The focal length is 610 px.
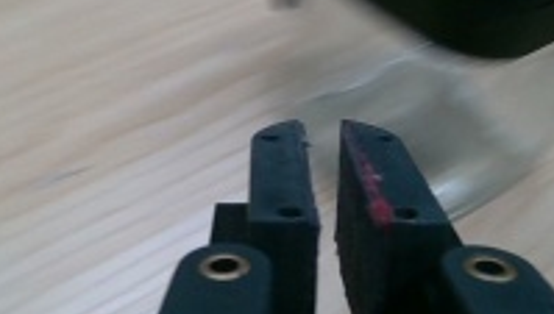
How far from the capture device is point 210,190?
0.630ft

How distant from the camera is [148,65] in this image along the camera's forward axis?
23.3 cm

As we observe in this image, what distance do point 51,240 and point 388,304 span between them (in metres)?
0.125

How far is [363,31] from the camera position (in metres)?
0.258

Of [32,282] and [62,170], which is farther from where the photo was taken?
[62,170]

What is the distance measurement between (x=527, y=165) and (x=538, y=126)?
23mm

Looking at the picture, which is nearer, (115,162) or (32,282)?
(32,282)

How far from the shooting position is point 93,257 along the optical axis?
0.172 meters

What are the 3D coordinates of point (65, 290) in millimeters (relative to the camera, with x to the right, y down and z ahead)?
(-58, 36, 164)

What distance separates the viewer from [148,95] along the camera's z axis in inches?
8.69

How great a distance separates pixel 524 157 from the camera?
0.212 m

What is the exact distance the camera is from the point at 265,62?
0.239 meters

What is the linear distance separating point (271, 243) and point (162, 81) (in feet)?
0.527

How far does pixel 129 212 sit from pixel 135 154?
0.025 meters

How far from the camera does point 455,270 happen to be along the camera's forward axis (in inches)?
2.83

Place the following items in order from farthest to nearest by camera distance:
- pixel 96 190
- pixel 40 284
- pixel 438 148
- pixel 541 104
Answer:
pixel 541 104 > pixel 438 148 > pixel 96 190 > pixel 40 284

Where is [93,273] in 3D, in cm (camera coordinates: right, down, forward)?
(-5.1, 3.3, 16.8)

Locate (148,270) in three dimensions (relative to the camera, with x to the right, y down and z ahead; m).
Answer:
(-0.036, 0.032, 0.170)

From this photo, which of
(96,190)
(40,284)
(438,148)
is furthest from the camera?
(438,148)

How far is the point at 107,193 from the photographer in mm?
188

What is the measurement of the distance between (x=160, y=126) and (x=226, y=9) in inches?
3.08

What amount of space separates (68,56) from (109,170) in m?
0.065

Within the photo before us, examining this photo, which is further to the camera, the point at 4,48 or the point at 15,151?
the point at 4,48
